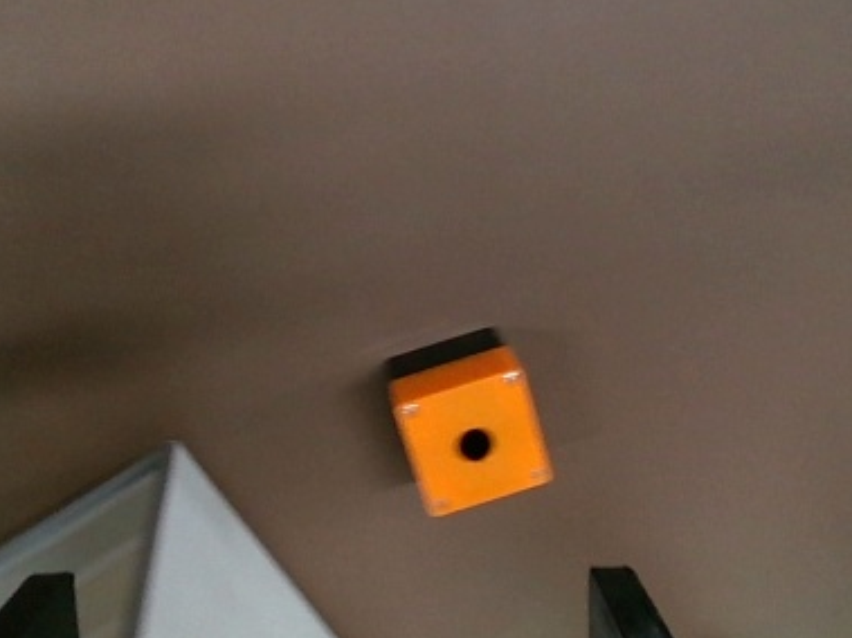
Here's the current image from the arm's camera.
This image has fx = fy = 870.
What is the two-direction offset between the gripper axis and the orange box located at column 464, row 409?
Shift 5.4 cm to the right and 5.7 cm down.
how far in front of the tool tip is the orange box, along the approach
Approx. 31.9 cm.
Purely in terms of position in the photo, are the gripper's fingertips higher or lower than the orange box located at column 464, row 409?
The gripper's fingertips are lower in the photo.
